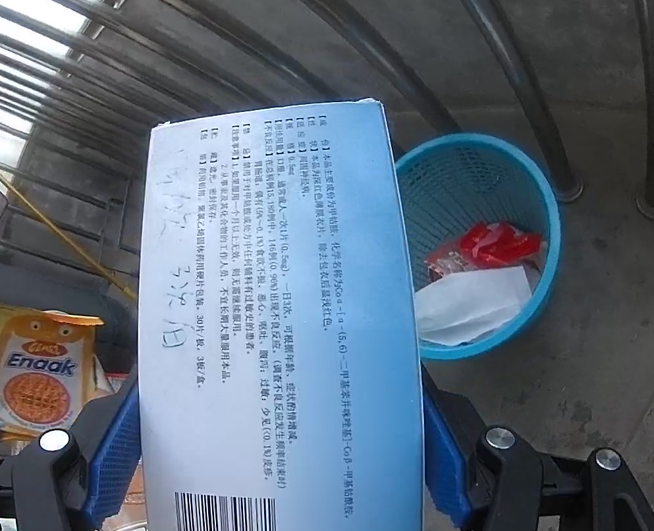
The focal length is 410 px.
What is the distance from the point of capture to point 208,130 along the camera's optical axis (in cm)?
10.5

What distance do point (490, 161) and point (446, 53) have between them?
22.6 cm

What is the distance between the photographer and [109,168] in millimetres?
1542

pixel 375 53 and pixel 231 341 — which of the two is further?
pixel 375 53

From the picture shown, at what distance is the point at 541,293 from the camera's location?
32.8 centimetres

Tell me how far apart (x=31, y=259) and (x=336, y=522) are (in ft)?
5.846

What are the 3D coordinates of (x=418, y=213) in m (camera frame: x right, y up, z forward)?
(0.124, 0.069, 0.534)

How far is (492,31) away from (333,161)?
0.289 metres

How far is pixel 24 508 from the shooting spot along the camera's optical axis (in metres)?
0.046

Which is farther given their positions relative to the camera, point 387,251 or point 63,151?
point 63,151

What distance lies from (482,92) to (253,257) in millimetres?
643

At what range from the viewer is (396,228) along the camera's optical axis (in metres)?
0.098

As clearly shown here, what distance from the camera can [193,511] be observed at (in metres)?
0.079

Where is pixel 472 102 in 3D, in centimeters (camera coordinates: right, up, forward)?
(26.3, 28.1, 64.0)

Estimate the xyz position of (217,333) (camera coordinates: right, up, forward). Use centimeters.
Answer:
(-2.5, -1.6, 9.0)

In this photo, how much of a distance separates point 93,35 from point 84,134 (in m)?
0.648

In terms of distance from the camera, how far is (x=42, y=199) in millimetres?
1369

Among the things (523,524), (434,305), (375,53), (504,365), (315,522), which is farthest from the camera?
(504,365)

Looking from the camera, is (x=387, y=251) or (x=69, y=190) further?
(x=69, y=190)

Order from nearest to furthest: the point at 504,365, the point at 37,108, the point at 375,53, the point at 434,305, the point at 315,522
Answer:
the point at 315,522
the point at 375,53
the point at 434,305
the point at 504,365
the point at 37,108

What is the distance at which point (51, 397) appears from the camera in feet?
0.626

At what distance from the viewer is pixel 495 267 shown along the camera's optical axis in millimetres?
472

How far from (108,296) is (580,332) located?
61.84 inches
